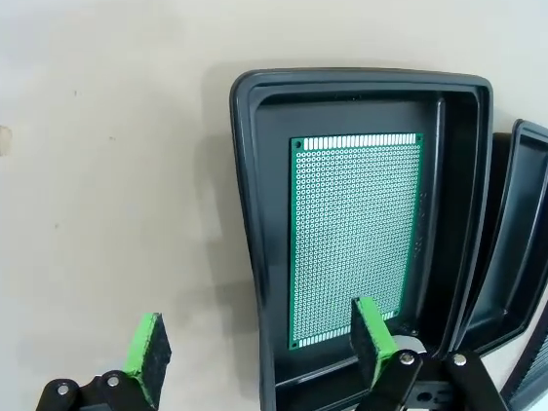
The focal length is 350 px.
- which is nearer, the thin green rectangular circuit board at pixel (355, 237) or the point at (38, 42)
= point at (38, 42)
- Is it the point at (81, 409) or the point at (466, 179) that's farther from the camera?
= point at (466, 179)
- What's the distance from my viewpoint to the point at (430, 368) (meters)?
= 0.097
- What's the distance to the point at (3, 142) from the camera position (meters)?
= 0.107
